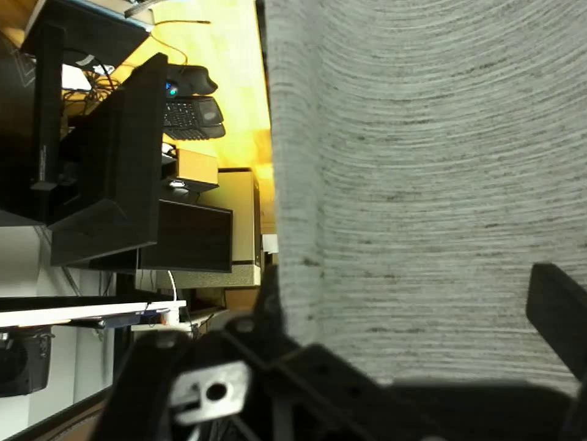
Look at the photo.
depth check: the yellowish worktop at x=235, y=55 beyond point x=321, y=389? Reply YES or NO.

YES

Estimate the true distance between point x=198, y=270 and point x=65, y=353. Tell me briefly.

distance from point x=198, y=270 to point x=65, y=353 is roughly 77 cm

Which is closer: the keyboard at x=190, y=119, point x=238, y=23? Answer in a sentence.

Of the two, the keyboard at x=190, y=119 and point x=238, y=23, the one nearest the camera is point x=238, y=23.

Work out which of point x=255, y=105 and point x=178, y=351 is closer to the camera. Answer in a sentence.

In the comparison between point x=255, y=105 and point x=178, y=351, the closer to the camera is point x=178, y=351.

